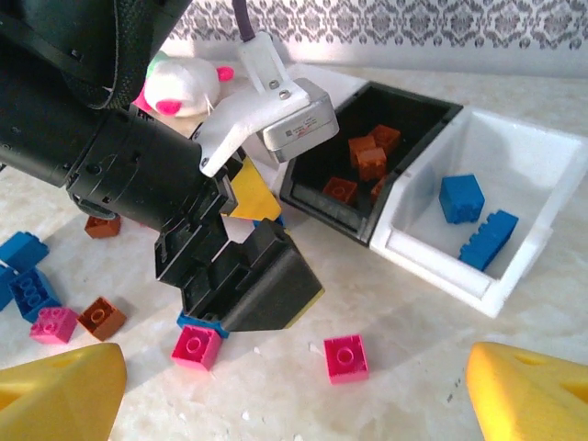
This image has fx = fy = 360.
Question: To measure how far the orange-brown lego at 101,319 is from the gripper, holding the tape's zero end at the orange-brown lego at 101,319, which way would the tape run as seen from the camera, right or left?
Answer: right

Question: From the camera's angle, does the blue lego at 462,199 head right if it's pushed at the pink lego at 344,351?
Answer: no

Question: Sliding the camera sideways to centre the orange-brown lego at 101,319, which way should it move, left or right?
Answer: left

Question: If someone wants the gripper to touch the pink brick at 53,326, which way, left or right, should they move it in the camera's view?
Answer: left

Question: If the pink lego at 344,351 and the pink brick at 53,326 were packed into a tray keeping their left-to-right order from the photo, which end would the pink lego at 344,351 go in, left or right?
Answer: right

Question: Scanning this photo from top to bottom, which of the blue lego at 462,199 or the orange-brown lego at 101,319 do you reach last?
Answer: the orange-brown lego

